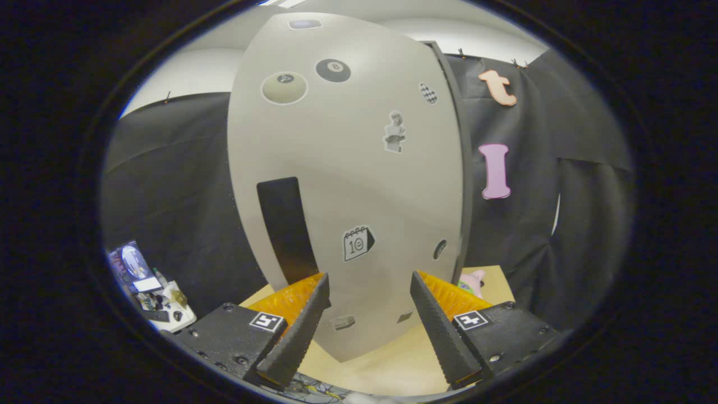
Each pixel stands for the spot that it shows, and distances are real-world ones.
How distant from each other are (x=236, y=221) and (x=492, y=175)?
1366mm

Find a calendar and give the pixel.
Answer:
(357, 243)

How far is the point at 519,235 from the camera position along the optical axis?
0.742 m

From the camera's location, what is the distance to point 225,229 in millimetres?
806

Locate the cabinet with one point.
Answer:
(348,179)

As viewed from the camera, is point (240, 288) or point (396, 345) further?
point (240, 288)

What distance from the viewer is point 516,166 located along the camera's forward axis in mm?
654

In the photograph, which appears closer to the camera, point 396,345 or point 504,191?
point 396,345

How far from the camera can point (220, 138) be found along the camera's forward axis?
2.328 ft

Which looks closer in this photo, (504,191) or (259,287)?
(504,191)

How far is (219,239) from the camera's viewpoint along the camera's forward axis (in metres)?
0.785

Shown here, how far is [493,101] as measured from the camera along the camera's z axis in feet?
1.898

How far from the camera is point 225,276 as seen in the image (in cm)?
81.2

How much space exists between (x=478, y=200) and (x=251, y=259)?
130.5 centimetres

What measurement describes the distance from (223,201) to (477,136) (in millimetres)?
1347

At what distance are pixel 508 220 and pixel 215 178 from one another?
62.22 inches

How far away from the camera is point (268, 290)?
0.731 m

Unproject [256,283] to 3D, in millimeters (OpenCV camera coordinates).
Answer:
(-683, 541, 935)

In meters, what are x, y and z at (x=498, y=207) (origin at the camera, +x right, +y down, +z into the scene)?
(0.680, -0.012, 0.754)
